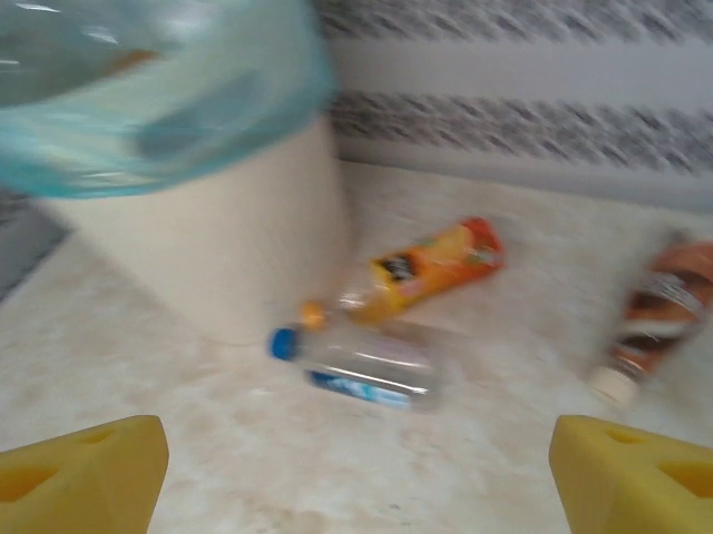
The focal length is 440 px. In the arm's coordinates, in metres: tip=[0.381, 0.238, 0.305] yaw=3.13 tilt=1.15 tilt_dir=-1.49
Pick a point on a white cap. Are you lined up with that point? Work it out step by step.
White cap: at (613, 384)
Going straight down, the gripper lands: below the image
Gap right in the image ~ 0.153 m
Gap up in the image ~ 0.117 m
Image right, in the arm's axes = (cos(yaw), sin(yaw)) = (cos(3.13), sin(3.13)) = (-1.000, 0.012)
Image up, in the arm's axes = (-sin(yaw), cos(yaw)) = (-0.012, -1.000)
Move = gap right * image right + gap up * image up = 0.153 * (-1.000, 0.012) + 0.117 * (-0.012, -1.000) = (-0.154, -0.115) m
New position = tip + move = (0.381, 0.238) + (-0.154, -0.115) = (0.227, 0.123) m
Length of the move = sqrt((-0.154)**2 + (-0.115)**2) = 0.192 m
Lined up (within 0.02 m)? 0.192 >= 0.02, so no
